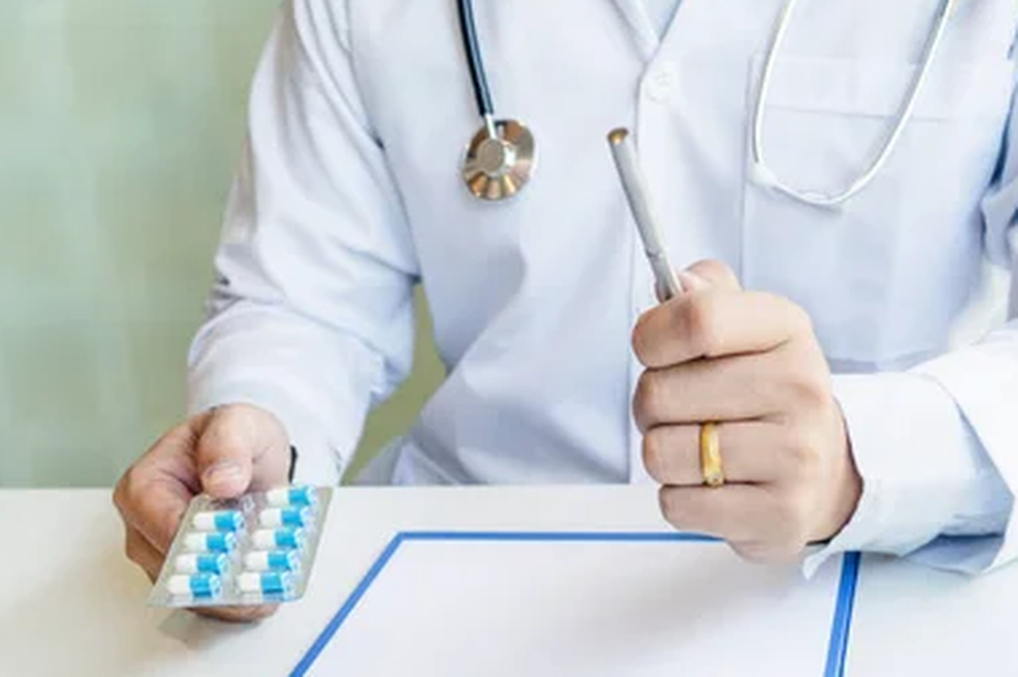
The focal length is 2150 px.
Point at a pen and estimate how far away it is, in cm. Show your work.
Location: (644, 215)
Edges: (617, 129), (671, 298)
Apparent size = √((671 - 617)² + (298 - 129)²) = 177 px
Actual size ≈ 7.5 cm
Depth = focal length × actual size / apparent size = 2150 × 7.5 / 177 = 91.1 cm
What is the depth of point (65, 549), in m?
1.17
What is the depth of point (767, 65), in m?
1.18
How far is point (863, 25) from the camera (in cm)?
116.7
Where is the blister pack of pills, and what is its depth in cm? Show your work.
Location: (245, 549)
Edges: (154, 592), (328, 512)
Apparent size = √((328 - 154)² + (592 - 512)²) = 192 px
Actual size ≈ 9.0 cm
Depth = focal length × actual size / apparent size = 2150 × 9.0 / 192 = 100.8 cm
